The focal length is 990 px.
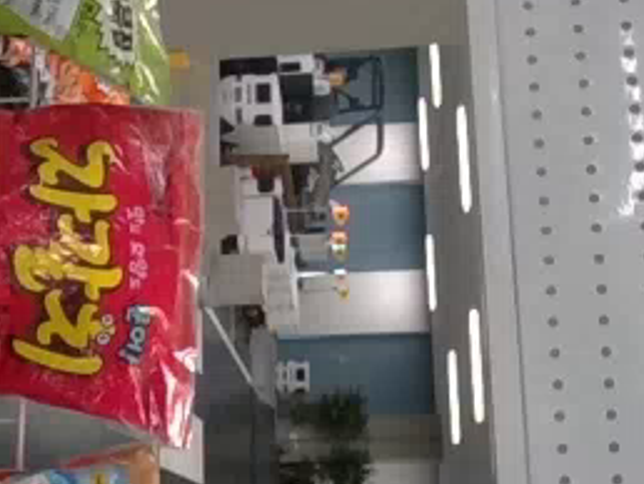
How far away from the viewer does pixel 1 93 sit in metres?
1.283

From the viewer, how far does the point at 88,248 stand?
0.456 m

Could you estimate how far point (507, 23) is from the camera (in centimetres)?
55.4

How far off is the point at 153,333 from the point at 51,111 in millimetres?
125

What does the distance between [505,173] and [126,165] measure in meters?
0.195

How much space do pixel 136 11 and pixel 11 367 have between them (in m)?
0.195

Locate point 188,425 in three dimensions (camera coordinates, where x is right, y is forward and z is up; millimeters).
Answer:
(-70, 503, -96)

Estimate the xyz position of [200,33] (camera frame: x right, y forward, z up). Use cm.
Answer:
(-31.7, 259.4, 53.3)

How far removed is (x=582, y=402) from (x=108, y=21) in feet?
0.981

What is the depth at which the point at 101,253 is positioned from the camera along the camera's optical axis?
459mm

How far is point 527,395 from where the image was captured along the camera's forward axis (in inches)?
19.34

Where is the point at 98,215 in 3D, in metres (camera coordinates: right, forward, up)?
(-0.107, 0.466, 0.012)

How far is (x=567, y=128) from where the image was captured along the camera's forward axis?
1.750 ft

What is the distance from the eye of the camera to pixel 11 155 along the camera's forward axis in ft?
1.515

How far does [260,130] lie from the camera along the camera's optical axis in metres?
8.865

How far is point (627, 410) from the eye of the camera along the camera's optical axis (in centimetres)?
48.6
